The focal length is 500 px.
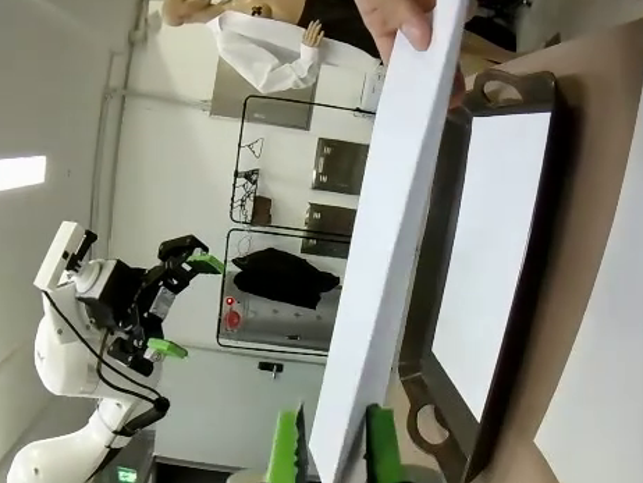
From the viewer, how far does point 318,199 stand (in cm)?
442.3

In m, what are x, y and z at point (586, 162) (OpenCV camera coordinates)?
(0.200, -0.064, 0.343)

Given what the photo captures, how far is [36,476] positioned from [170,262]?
427 millimetres

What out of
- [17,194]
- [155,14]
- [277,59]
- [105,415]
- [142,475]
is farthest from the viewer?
[142,475]

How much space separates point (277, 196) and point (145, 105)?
1453mm

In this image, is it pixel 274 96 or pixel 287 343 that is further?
pixel 287 343

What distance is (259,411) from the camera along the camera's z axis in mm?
4788

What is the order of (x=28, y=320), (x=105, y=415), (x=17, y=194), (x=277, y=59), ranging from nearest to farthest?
(x=105, y=415) → (x=277, y=59) → (x=17, y=194) → (x=28, y=320)

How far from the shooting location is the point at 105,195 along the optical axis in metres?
4.120

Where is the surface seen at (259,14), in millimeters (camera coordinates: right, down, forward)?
(-253, -932, 1910)

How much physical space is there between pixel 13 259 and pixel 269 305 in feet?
8.195

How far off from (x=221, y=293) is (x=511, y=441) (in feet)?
14.583

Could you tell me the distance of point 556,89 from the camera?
0.353m

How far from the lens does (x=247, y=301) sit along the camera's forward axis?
4.686 meters

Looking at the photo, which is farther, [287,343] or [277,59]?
[287,343]

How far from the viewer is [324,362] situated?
478.8 cm

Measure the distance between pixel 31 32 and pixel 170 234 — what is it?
7.524ft

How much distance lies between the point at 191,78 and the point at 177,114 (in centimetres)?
34.0

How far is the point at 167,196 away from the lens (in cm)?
431.7

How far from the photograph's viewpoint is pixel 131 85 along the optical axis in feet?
13.583

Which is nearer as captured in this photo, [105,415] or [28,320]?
[105,415]

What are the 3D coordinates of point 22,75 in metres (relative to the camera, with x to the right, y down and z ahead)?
(-1.753, -1.016, 2.502)

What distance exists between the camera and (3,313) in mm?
2618
